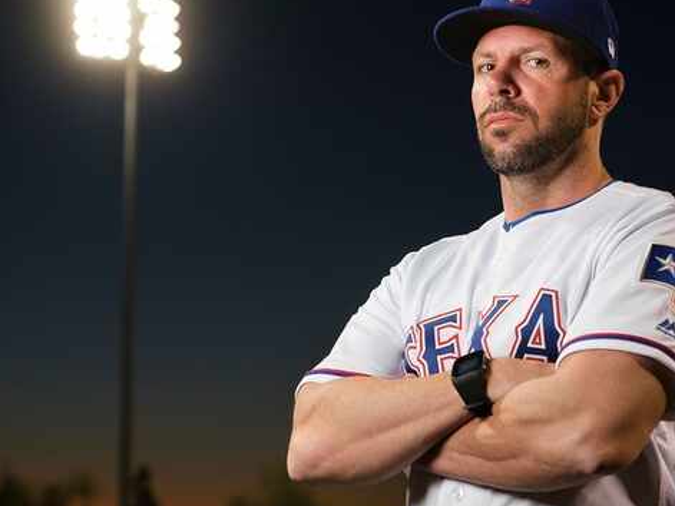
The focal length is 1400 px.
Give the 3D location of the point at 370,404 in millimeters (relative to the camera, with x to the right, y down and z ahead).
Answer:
(72, 330, 3044)

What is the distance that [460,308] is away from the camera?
3118mm

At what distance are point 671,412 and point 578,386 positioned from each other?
0.20 metres

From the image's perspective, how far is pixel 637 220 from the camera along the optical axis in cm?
294

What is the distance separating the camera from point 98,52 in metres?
19.2

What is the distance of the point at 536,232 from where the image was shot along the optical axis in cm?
310

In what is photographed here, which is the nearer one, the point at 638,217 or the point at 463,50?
the point at 638,217

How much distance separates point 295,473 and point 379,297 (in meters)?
0.50

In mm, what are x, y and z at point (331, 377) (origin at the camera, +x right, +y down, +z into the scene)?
(-14, 299, 3367)

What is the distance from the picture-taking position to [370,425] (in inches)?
119

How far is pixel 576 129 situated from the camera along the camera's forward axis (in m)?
3.17

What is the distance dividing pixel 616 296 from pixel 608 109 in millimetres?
717

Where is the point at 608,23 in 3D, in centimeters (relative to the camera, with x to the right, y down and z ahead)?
(63, -53, 324)

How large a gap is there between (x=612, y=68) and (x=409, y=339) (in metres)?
0.79

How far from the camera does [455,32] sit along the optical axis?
134 inches

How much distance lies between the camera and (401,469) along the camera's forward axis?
3.00 metres

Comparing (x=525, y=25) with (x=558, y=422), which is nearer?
(x=558, y=422)

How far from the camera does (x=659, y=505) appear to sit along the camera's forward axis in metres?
2.74

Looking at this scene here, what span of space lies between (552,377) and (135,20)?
55.3 feet

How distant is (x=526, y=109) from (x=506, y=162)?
127mm
